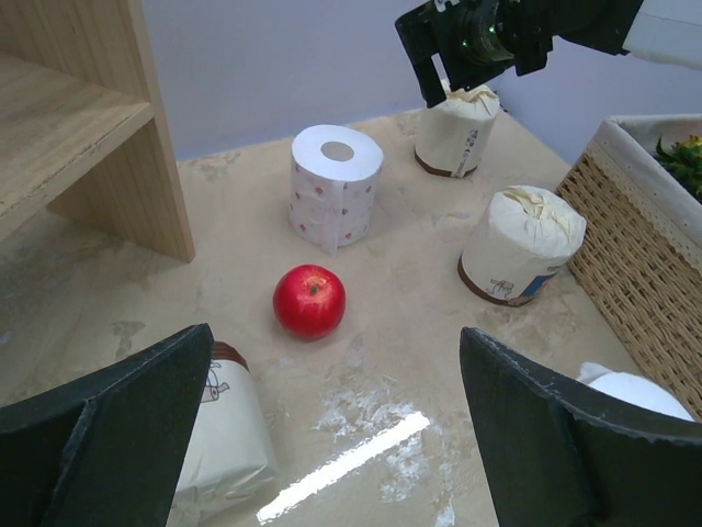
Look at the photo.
| pixel <517, 123> distance from lens | 0.831 m |
| farthest of pixel <508, 124> and pixel <301, 97> | pixel <508, 124> |
| camera depth of pixel <569, 474> | 0.075 m |
| pixel <640, 174> depth (from camera) | 0.480 m |
| pixel <94, 146> depth from viewpoint | 0.308 m |
| range to pixel <285, 401> | 0.429 m |
